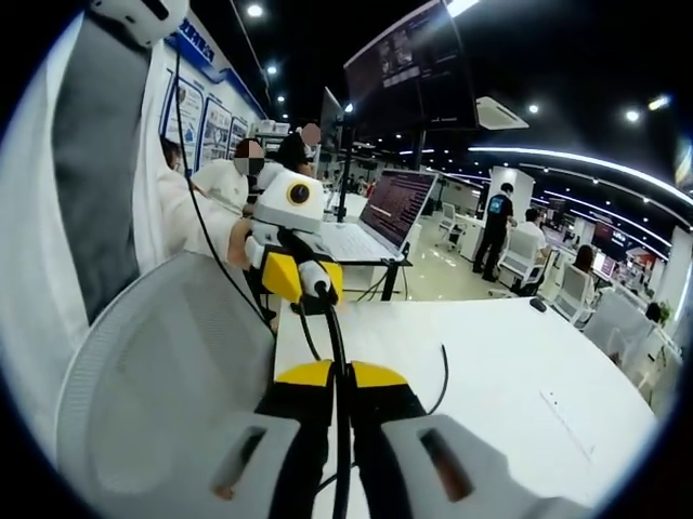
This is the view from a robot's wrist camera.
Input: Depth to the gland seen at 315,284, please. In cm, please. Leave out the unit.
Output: 17.0
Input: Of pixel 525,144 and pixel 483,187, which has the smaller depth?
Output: pixel 525,144
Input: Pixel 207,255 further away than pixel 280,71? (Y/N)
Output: N
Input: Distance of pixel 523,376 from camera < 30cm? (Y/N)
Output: N
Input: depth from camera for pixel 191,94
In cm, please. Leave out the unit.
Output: 138.2
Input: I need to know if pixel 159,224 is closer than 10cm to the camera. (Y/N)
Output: N
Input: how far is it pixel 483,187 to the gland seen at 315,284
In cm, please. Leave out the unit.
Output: 615.5
